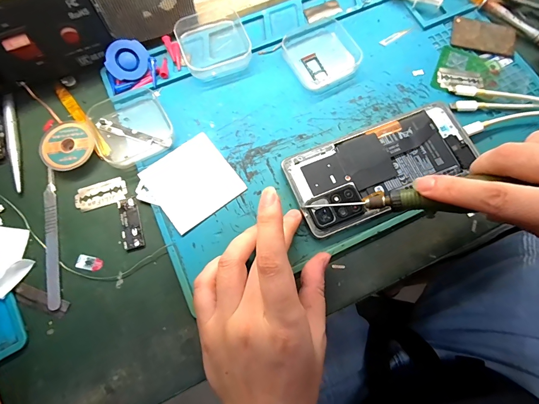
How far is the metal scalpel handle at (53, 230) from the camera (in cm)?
24.8
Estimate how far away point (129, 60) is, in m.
0.278
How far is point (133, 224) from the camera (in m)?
0.251
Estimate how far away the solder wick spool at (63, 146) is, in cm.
26.7
